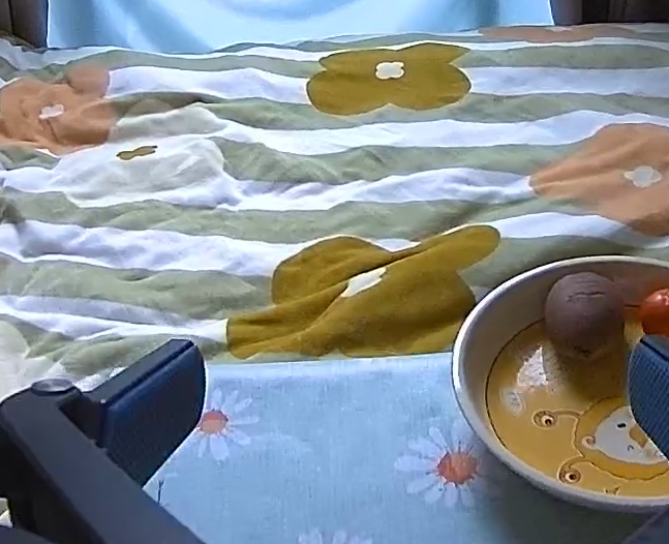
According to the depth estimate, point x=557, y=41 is 50.9in from the camera.
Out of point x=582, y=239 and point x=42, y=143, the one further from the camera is point x=42, y=143.
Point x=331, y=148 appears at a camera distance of 42.4in.
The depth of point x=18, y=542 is 2.7in.
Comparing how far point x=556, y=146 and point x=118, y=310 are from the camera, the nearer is point x=118, y=310.
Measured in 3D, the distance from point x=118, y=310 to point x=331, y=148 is 15.6in.
